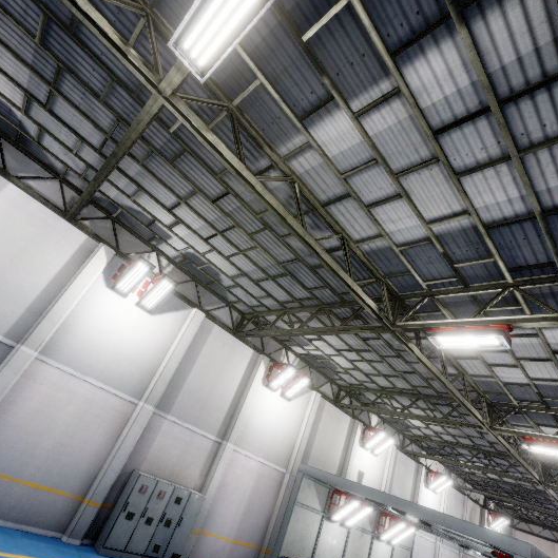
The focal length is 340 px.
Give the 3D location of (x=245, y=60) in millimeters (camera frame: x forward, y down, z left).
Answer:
(5772, -3687, 563)

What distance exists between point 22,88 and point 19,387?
7989 mm

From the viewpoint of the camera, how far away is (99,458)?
1076cm

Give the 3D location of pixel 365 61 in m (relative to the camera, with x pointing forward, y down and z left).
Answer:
(5.16, -3.30, -1.32)

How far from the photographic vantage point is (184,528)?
11.5 metres

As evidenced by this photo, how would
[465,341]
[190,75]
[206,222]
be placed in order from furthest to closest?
[206,222] > [465,341] > [190,75]

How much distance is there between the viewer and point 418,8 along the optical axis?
442cm

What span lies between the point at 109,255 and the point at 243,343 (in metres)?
6.52

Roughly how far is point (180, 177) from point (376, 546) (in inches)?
729

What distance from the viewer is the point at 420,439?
2158 cm

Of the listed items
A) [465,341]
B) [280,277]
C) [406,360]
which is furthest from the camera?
[406,360]

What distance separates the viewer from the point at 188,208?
32.8ft

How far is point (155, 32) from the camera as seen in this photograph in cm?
585

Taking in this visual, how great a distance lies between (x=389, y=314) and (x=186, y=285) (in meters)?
8.15

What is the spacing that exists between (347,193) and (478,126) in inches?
106

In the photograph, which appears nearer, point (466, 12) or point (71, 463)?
point (466, 12)

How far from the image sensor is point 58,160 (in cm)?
1050

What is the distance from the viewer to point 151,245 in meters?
12.9

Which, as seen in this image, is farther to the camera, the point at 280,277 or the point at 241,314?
the point at 241,314

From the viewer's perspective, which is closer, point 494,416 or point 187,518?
point 187,518

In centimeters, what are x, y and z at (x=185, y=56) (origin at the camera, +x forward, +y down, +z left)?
(452, -293, 123)

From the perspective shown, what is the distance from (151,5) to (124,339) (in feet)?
31.5

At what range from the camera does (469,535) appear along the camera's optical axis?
29.4ft
